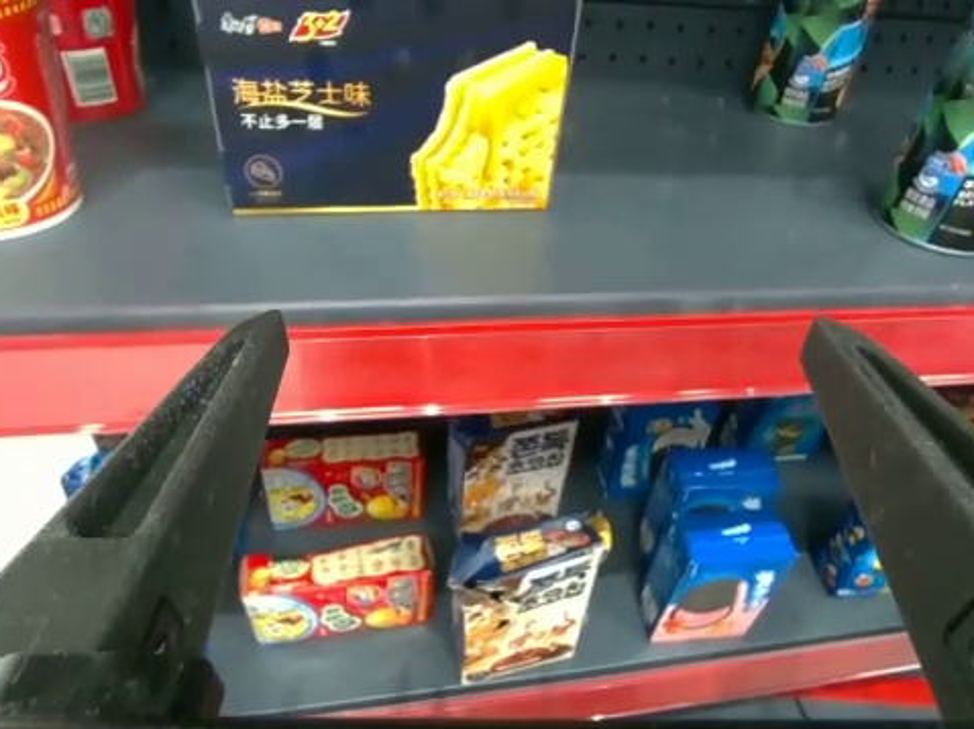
<question>checking depth order, the blue box at pixel (x=726, y=556) or the chip can at pixel (x=807, y=64) nearer the camera?</question>
<answer>the chip can</answer>
<question>Tell me if the blue box at pixel (x=726, y=556) would slide into a 3.3 inches opening without touching the sides. Return a boolean.</question>
<answer>false</answer>
<question>So how far is the blue box at pixel (x=726, y=556) from the navy cracker box at pixel (x=392, y=98) (inches)?</question>
<answer>~16.8 inches</answer>
